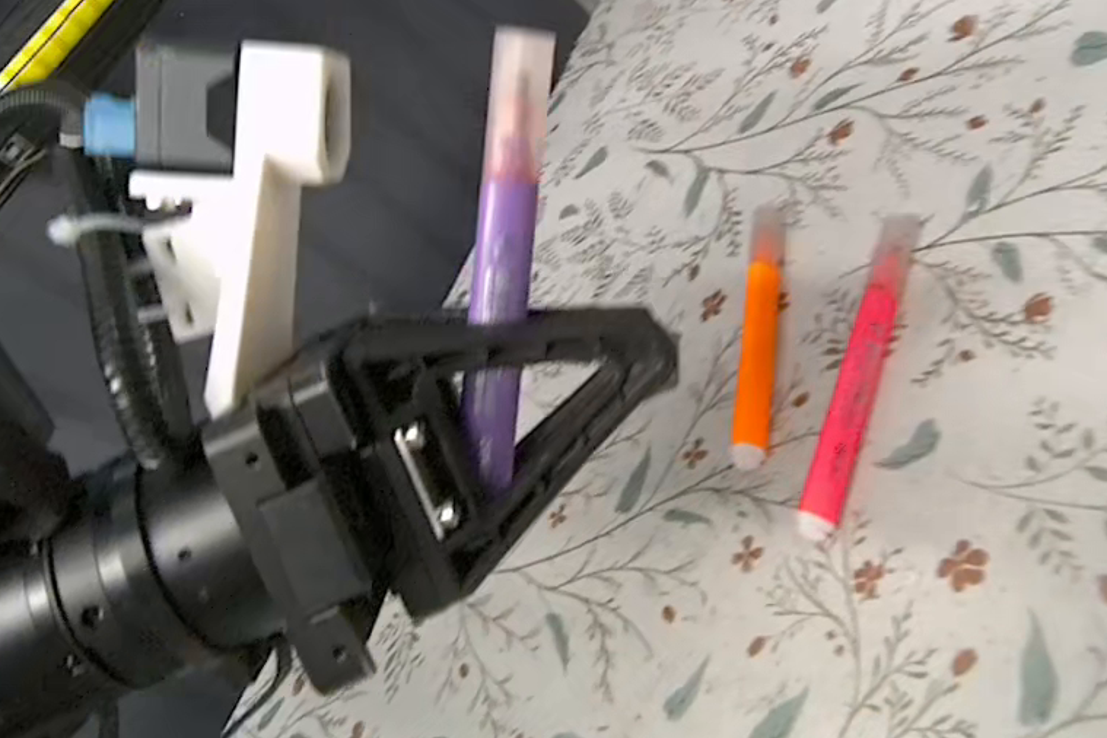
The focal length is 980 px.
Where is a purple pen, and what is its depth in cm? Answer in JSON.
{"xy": [499, 286], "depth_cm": 25.5}
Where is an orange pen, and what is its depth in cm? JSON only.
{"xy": [751, 414], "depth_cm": 41.4}
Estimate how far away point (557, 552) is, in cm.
47.1
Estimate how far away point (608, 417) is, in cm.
25.6
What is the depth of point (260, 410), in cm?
21.6
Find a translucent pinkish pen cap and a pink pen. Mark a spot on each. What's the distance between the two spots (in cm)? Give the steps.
Translucent pinkish pen cap: at (518, 92), depth ≈ 25.4 cm
Pink pen: at (839, 444), depth ≈ 37.2 cm
Difference in the image plane ≈ 15.1 cm
Depth difference = 37.2 − 25.4 = 11.8 cm
Total distance = √(difference in the image plane² + depth difference²) = √(15.1² + 11.8²) = 19.2 cm
